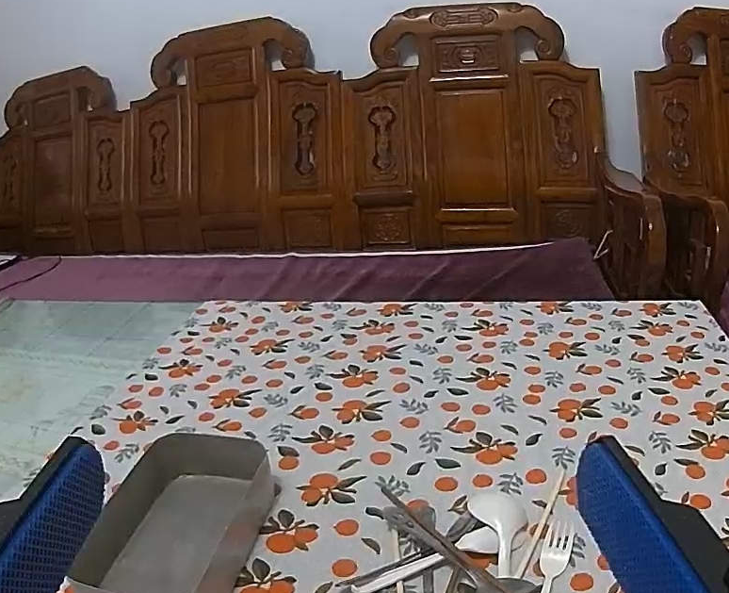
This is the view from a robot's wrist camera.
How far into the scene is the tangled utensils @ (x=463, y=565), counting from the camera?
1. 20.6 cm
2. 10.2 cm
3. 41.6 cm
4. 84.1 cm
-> 3
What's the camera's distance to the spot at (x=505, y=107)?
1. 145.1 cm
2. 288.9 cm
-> 1
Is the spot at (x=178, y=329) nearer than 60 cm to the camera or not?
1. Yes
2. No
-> 2
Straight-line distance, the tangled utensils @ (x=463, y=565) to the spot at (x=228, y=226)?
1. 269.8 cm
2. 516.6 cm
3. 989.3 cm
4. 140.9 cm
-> 4
